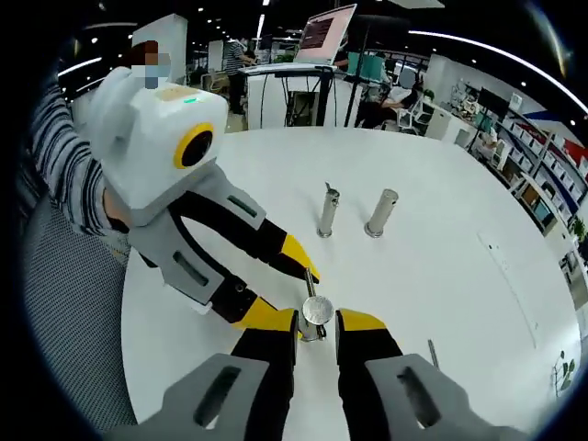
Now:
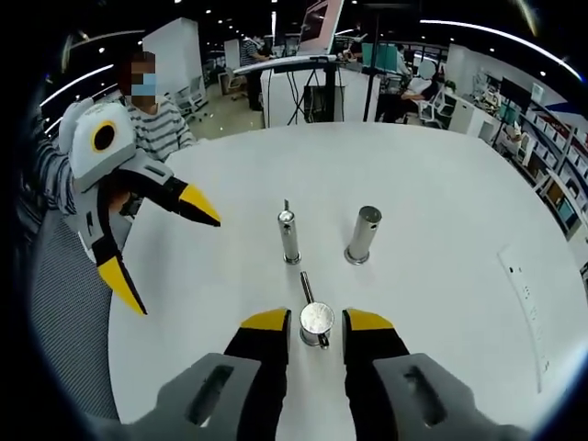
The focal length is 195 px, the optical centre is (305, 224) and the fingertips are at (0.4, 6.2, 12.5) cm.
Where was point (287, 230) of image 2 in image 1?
[333, 203]
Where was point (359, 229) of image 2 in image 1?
[381, 205]
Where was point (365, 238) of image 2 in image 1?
[384, 213]
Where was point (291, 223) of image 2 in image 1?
[337, 199]
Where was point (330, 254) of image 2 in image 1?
[352, 230]
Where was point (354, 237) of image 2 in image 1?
[375, 212]
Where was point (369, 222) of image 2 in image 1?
[390, 199]
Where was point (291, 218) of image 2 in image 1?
[337, 195]
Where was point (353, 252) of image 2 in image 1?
[372, 226]
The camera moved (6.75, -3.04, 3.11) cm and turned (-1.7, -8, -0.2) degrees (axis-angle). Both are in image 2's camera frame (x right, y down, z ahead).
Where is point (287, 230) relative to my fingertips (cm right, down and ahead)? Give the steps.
Match in image 1: (333, 203)
Lens distortion: small
Without the rotation = (333, 203) rotated by (1.7, 8, 0.2) degrees = (362, 197)
Shift in x = 362 - 287 = 75 px
Pixels from centre = 362 - 305 = 57 px
Depth = (focal length × move right - pixels from centre × move ahead) / shift = (195 × 6.75 - 57 × 3.11) / 75 = (1316.25 - 177.27) / 75 = 1138.98 / 75 = 15.2 cm
Right of the camera = (x - centre x) × depth / focal length = (287 - 305) × 15.2 / 195 = -1.4 cm
Down from the camera = (y - centre y) × depth / focal length = (230 - 224) × 15.2 / 195 = 0.5 cm
Offset = (right, down, depth) - fingertips = (-1.4, 0.5, 15.2) - (0.4, 6.2, 12.5) = (-1.8, -5.7, 2.7) cm
Between the fingers? no
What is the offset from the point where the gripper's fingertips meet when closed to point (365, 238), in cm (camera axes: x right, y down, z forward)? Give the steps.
Match in image 1: (384, 213)
Lens distortion: too large to triangulate
Depth ≈ 16.7 cm
Right of the camera ≈ 5.3 cm
Down from the camera ≈ 1.2 cm
Offset = (right, down, depth) - fingertips = (5.3, 1.2, 16.7) - (0.4, 6.2, 12.5) = (4.9, -5.0, 4.2) cm
Between the fingers? no
